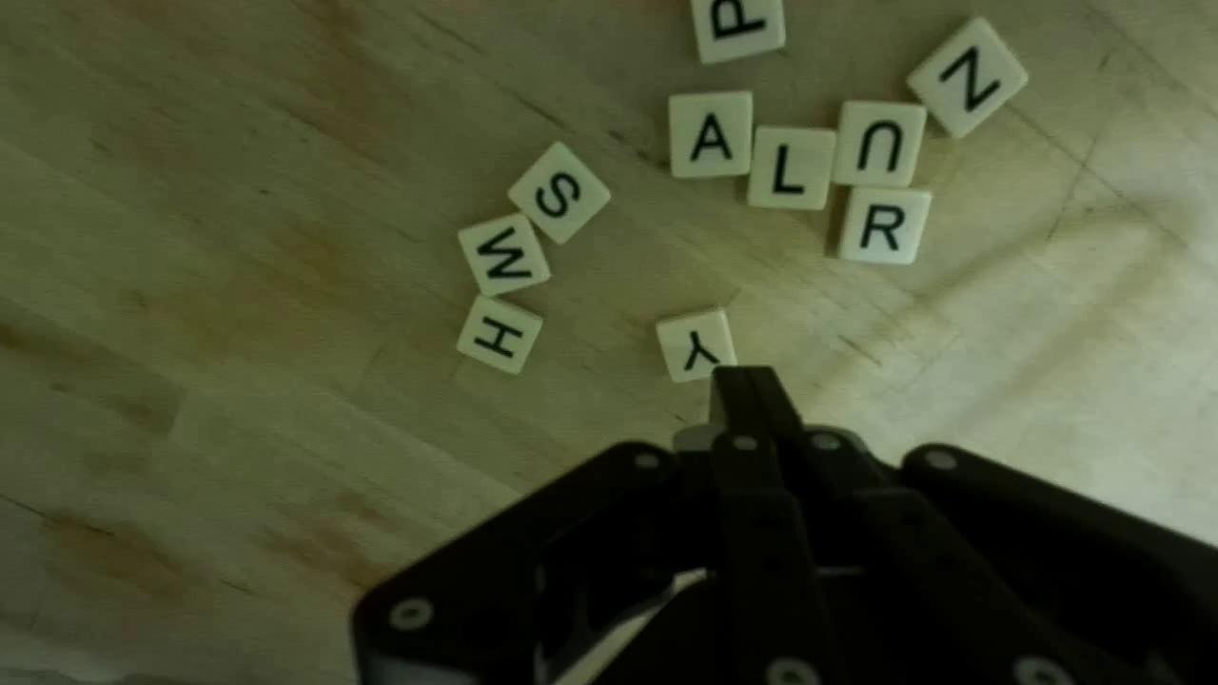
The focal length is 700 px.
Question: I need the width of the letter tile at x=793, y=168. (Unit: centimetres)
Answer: 1.9 centimeters

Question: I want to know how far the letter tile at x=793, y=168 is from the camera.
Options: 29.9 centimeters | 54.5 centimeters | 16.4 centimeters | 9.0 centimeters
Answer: 16.4 centimeters

